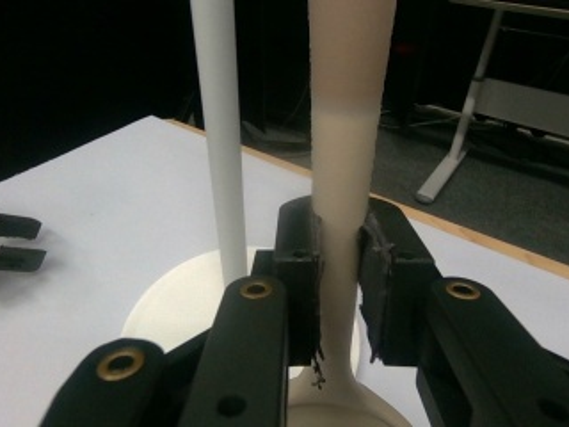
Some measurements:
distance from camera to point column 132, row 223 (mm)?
472 millimetres.
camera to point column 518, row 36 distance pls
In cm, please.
150.9 centimetres.
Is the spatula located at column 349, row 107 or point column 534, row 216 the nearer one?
The spatula located at column 349, row 107.
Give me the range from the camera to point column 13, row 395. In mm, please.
313 millimetres.
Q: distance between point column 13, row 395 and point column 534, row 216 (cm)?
168.8 centimetres.
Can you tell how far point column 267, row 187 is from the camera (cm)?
52.6 centimetres.
